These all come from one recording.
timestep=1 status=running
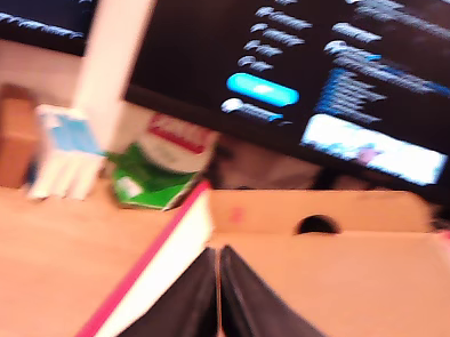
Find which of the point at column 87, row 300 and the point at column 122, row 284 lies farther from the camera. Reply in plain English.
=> The point at column 87, row 300 is further.
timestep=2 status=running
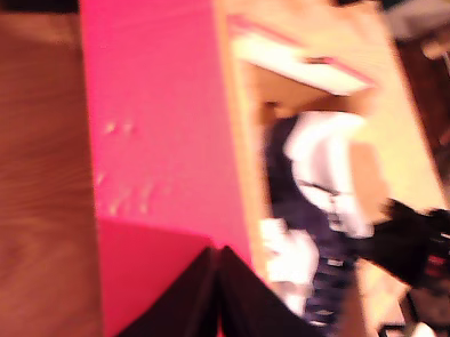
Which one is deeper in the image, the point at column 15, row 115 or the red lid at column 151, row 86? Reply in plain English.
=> Farther: the point at column 15, row 115
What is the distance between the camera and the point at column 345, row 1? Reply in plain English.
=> Depth: 0.698 m.
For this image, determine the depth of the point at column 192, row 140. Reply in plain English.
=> It's roughly 0.133 m from the lens.
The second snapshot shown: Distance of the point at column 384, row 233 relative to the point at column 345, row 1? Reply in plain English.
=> They're about 0.348 m apart.
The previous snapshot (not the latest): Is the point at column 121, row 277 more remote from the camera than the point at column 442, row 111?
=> nope
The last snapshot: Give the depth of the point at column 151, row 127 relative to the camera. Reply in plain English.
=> The depth is 0.136 m.
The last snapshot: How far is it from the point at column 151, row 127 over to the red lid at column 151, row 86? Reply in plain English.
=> Looks like 0.011 m.
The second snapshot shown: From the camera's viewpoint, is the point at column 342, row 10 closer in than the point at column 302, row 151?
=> nope
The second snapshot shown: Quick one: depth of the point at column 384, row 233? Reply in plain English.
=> 0.503 m.
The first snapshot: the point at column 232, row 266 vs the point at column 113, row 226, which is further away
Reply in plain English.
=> It would be the point at column 113, row 226.
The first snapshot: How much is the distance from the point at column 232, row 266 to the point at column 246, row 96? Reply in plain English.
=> Close to 0.411 m.
